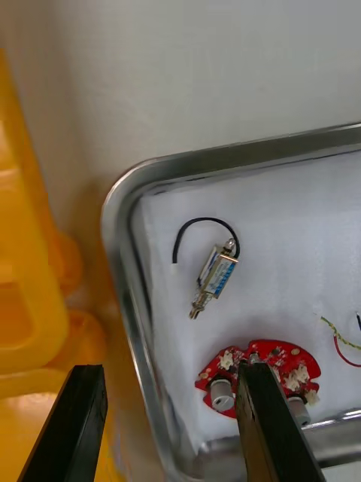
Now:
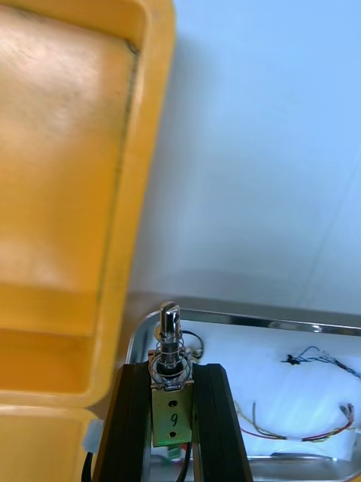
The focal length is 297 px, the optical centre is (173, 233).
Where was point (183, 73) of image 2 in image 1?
out of view
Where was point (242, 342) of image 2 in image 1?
[299, 214]
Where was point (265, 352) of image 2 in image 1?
[344, 223]
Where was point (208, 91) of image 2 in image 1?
out of view
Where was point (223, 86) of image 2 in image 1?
out of view
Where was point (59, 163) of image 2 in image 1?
out of view
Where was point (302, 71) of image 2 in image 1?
out of view
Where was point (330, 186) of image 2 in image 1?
out of view
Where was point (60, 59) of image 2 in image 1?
out of view
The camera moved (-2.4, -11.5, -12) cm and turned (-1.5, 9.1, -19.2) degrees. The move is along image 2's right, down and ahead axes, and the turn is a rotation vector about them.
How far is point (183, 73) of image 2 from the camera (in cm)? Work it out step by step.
Match in image 1: out of view, so can't triangulate
Depth ~ 22.9 cm
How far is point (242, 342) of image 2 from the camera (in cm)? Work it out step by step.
Match in image 1: (299, 214)
Lens distortion: small
With the camera's turn undone = (299, 214) rotated by (1.5, -9.1, 19.2) degrees = (248, 240)
Disparity in y = 240 - 342 = -102 px
Pixels from centre = 240 - 233 = 7 px
Depth = (focal length * move down - pixels from centre * move ahead) / disparity = (297 * (-11.5) - 7 * (-12)) / (-102) = (-3415.5 - (-84)) / (-102) = -3331.5 / (-102) = 32.7 cm
